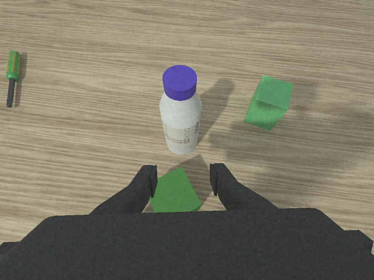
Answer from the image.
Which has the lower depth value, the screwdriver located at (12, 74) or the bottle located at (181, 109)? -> the bottle
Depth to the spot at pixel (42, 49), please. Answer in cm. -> approx. 35.9 centimetres
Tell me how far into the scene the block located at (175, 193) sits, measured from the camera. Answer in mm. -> approx. 200 millimetres
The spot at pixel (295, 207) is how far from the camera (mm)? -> approx. 239 millimetres
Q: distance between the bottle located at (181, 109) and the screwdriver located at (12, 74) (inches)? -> approx. 12.5 inches
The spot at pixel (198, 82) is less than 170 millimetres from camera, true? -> no
